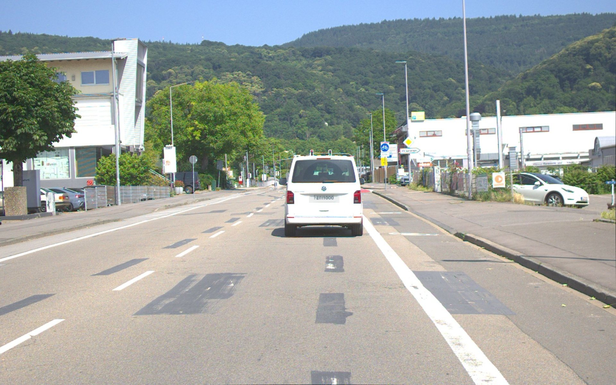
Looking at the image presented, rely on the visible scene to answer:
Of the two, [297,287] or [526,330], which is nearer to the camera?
[526,330]

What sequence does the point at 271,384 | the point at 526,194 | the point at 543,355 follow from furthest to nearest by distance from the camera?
the point at 526,194
the point at 543,355
the point at 271,384

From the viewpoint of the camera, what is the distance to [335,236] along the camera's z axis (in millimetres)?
26351

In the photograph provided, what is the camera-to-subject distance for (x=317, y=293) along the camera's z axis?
1434 cm

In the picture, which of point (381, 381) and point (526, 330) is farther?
point (526, 330)

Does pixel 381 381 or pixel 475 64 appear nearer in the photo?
pixel 381 381

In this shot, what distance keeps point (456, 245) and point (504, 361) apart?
14885 millimetres

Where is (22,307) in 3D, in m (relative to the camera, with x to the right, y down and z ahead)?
(-3.44, 1.44, 13.37)

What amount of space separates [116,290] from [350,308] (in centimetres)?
394

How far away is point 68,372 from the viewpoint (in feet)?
28.0

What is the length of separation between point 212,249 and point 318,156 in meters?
4.17

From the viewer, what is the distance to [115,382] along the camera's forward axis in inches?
321

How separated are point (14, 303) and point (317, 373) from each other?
6.71 metres

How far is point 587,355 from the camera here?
9.21 meters

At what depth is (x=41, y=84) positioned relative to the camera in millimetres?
45189

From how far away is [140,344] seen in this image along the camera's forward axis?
9993 millimetres

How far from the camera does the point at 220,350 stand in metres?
9.53

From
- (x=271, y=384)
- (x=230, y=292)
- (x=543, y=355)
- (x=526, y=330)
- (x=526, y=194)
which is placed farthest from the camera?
(x=526, y=194)

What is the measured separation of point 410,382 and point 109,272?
11055 mm

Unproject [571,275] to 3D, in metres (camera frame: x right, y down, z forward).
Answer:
(3.62, 1.18, 15.00)

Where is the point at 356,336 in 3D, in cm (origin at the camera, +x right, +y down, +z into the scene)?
(47, 135, 1015)

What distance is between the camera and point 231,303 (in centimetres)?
1309

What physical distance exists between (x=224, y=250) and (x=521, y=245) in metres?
6.05
